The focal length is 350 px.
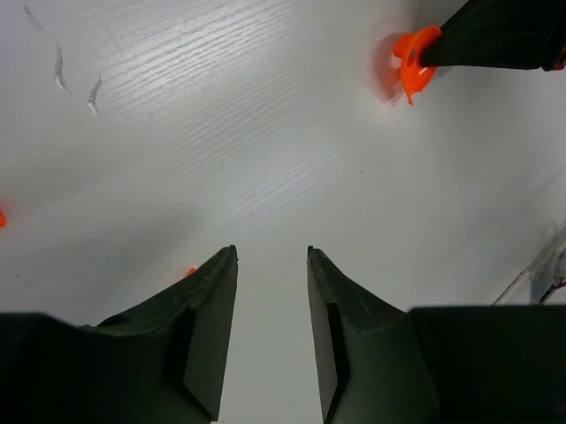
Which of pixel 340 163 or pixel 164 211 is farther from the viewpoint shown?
pixel 340 163

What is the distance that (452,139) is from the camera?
0.337 m

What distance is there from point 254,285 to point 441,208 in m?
0.221

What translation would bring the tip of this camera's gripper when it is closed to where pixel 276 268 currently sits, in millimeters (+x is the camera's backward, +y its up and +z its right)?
(-116, -24, -1)

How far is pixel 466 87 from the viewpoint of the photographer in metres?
0.326

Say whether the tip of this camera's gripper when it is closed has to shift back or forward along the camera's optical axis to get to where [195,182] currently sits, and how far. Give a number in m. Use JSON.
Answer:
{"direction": "forward", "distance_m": 0.062}

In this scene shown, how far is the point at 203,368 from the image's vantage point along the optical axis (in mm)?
91

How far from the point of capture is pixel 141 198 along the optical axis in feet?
0.645

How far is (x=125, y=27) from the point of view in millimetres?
169

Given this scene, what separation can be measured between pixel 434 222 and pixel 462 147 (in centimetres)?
8.1

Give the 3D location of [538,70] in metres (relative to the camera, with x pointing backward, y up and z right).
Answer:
(-0.388, 0.161, 0.284)

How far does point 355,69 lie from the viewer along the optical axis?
25.1 centimetres

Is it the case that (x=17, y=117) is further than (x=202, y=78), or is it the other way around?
(x=202, y=78)

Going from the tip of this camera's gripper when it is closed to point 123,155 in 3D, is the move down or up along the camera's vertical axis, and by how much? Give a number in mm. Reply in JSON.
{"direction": "up", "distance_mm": 49}

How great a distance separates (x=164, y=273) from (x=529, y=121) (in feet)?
1.437

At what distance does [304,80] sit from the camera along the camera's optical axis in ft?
0.759

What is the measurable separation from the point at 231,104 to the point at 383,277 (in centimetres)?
22.6

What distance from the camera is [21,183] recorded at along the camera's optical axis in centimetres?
16.5

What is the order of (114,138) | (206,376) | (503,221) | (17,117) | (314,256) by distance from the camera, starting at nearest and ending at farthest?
1. (206,376)
2. (314,256)
3. (17,117)
4. (114,138)
5. (503,221)

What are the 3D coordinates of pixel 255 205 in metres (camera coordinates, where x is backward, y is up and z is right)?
(-0.239, 0.005, -0.021)

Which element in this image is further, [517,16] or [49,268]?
[517,16]

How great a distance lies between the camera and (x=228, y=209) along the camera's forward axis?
22.9cm

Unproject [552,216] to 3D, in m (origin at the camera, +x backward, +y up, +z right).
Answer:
(-0.535, -0.007, 0.415)

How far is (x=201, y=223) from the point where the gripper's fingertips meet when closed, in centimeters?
8.7

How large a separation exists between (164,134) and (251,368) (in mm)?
197

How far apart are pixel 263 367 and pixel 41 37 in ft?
0.865

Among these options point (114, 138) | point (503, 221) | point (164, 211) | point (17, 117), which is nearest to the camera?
point (17, 117)
